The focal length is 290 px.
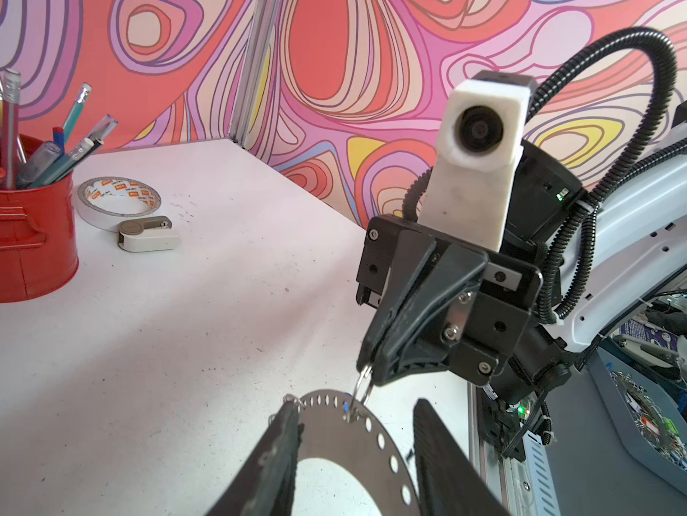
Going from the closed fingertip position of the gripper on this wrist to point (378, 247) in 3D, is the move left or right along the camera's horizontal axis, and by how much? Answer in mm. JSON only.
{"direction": "right", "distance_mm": 19}

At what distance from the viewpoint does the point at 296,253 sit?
1.726ft

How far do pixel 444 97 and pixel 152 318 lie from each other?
25.20 inches

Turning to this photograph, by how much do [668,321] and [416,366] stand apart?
1348 millimetres

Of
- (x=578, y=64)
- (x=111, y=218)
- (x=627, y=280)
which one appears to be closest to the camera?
(x=578, y=64)

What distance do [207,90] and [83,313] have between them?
54.9 cm

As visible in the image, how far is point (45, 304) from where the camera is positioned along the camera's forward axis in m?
0.298

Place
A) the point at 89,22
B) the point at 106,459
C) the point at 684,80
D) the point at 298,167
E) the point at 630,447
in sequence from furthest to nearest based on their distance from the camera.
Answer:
the point at 298,167, the point at 630,447, the point at 684,80, the point at 89,22, the point at 106,459

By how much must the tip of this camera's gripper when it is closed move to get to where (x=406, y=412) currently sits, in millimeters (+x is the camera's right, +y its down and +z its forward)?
(80, 140, 285)

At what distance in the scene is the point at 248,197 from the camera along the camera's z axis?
1.950 ft

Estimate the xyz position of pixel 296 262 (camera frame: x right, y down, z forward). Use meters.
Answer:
(-0.080, 0.006, 0.510)

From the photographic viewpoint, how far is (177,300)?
358 millimetres

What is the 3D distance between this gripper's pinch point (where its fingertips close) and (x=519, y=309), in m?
0.109

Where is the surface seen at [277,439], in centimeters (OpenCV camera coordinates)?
(-1.7, 4.4, 7.6)

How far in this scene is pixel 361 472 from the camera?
9.1 centimetres

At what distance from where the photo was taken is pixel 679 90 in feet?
1.548

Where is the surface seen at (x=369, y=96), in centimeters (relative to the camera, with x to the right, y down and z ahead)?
(6.3, -35.1, 66.2)

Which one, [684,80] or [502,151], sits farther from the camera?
[684,80]

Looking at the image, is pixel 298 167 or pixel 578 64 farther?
pixel 298 167

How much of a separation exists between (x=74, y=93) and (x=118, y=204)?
0.618 feet

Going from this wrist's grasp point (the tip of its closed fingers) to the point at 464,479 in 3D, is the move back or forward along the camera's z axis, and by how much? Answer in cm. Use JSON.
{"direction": "back", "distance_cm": 3.2}

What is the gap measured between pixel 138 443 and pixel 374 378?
0.252 m

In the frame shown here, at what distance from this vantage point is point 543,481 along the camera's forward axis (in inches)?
15.29

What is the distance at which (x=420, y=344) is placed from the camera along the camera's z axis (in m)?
0.149

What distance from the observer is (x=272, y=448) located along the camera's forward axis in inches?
2.88

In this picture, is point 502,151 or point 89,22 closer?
point 502,151

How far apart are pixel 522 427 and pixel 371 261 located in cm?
40.4
